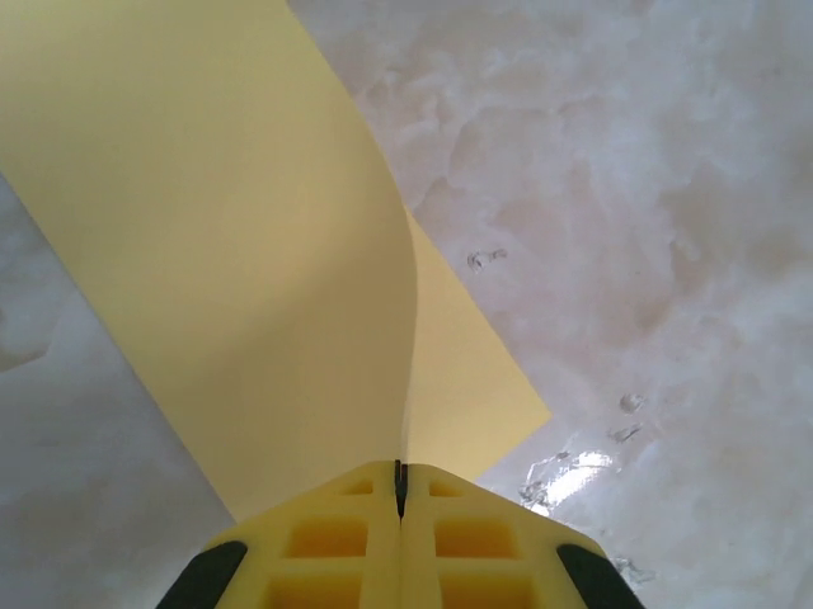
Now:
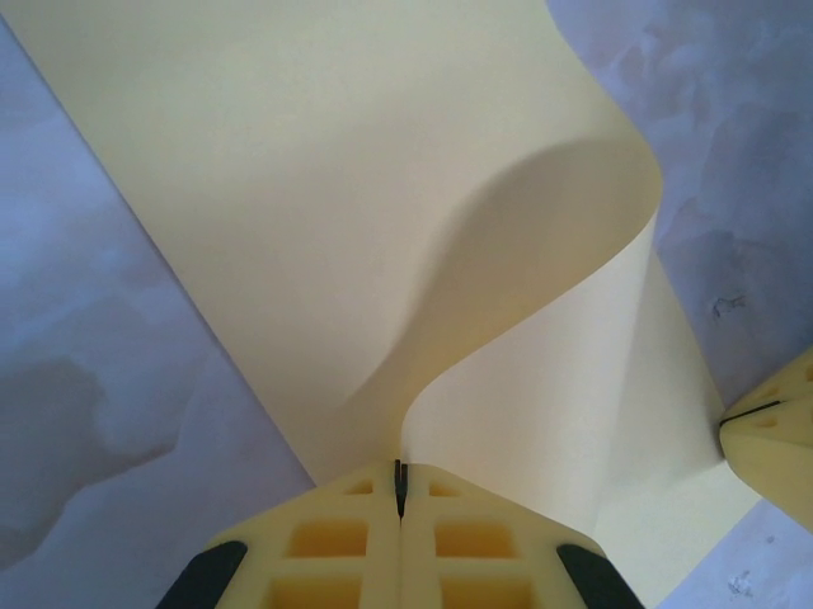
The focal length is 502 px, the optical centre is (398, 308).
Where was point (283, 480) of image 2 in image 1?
[115, 376]
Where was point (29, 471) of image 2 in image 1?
out of view
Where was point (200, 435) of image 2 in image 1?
[61, 345]
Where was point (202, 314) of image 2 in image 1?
[65, 271]
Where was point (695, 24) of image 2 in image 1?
[432, 59]
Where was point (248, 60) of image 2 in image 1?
[97, 124]
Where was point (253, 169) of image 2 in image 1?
[99, 185]
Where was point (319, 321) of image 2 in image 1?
[140, 274]
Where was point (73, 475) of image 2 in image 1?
out of view
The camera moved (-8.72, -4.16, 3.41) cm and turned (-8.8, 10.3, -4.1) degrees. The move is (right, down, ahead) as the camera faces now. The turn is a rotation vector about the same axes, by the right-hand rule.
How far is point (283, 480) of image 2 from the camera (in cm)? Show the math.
Same point in image 1: (115, 376)
Lens distortion: small
Without the rotation = (115, 376) rotated by (8.8, -10.3, 4.1) degrees = (-18, 276)
Disparity in x = -18 − 283 = -301 px
Pixels from centre = -18 − 398 = -416 px
Depth = (focal length × move right − pixels from centre × move ahead) / disparity = (502 × (-8.72) − (-416) × 3.41) / (-301) = (-4377.44 − (-1418.56)) / (-301) = -2958.88 / (-301) = 9.8 cm
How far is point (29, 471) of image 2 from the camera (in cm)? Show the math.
Same point in image 1: out of view, so can't triangulate
Depth ≈ 8.3 cm
